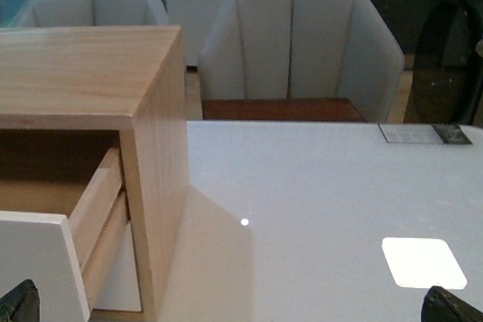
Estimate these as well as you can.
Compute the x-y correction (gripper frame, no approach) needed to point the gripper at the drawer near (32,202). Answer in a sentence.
It's 143 mm to the left and 131 mm down.
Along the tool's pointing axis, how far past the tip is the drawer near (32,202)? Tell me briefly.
About 259 mm along the axis.
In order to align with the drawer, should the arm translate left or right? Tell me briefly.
Left for the drawer.
